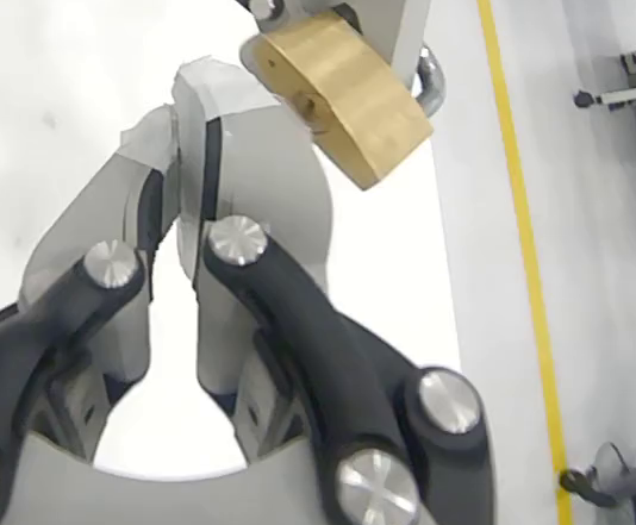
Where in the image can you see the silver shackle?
[431,83]

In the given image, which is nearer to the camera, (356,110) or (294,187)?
(294,187)

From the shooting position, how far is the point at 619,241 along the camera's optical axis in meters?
2.81

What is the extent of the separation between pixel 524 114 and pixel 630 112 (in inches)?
44.02

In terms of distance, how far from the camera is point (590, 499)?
6.954ft

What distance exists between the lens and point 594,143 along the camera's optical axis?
2724 mm

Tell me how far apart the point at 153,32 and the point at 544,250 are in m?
2.14

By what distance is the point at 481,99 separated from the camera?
207.7cm

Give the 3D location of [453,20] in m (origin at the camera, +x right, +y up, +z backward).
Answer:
(0.481, 0.816, -1.982)

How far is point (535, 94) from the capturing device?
2367mm

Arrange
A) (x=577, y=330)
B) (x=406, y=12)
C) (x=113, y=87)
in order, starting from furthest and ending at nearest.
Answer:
(x=577, y=330), (x=113, y=87), (x=406, y=12)

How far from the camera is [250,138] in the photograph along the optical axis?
3.81 inches

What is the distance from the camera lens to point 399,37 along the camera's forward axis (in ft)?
0.52

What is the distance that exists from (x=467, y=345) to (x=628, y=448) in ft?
3.74

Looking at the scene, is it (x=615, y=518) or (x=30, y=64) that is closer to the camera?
(x=30, y=64)

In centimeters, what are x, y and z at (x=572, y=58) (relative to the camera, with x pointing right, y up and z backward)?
(110.5, 88.5, -266.5)

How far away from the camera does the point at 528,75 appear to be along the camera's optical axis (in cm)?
234.2

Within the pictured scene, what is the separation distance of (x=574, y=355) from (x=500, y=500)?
0.67 meters
